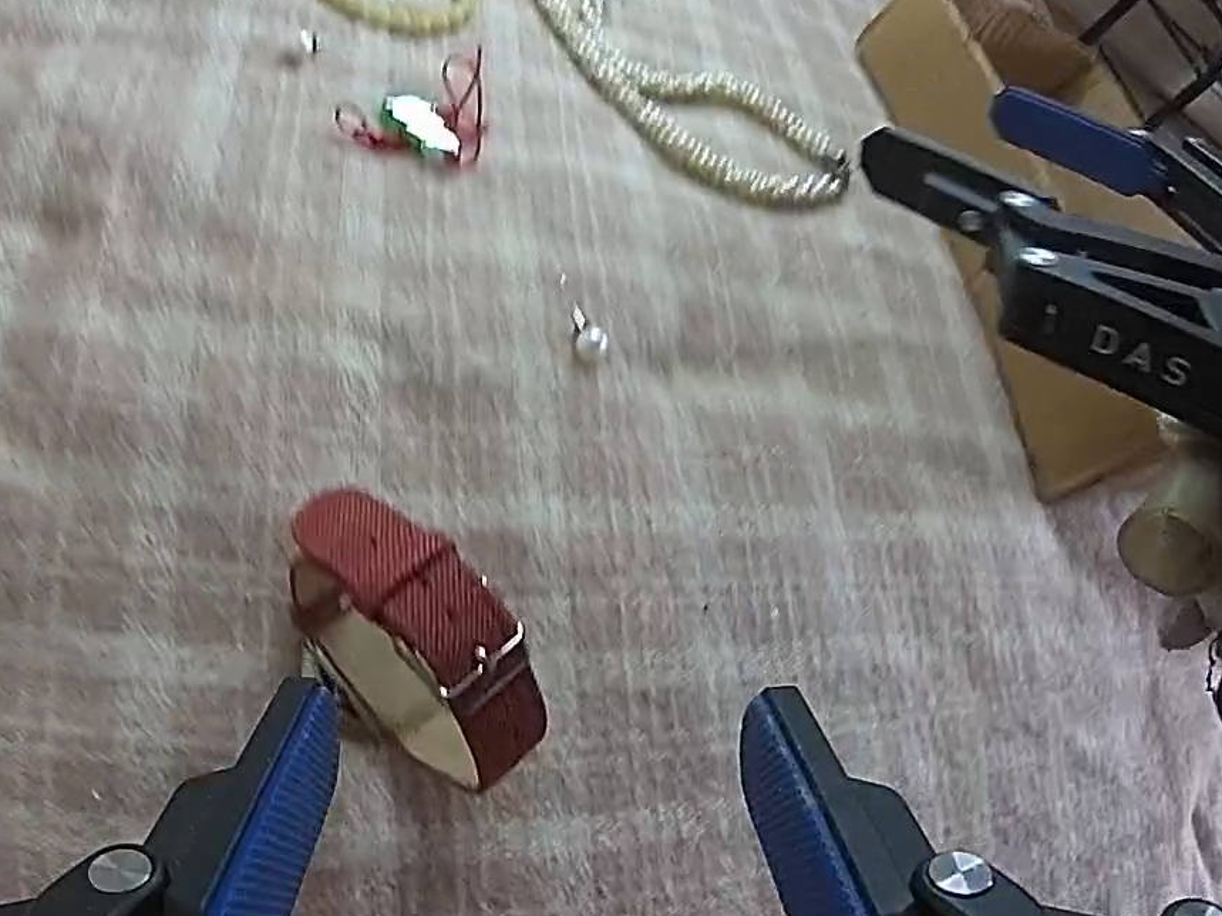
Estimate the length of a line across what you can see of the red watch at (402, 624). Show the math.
Physical size ~ 6.2 cm
Edge pixels: (298, 512), (524, 756)
Size in pixels = sqrt((524 - 298)**2 + (756 - 512)**2) = 333 px
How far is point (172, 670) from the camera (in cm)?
17.0
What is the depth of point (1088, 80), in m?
0.397
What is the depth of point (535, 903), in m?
0.179
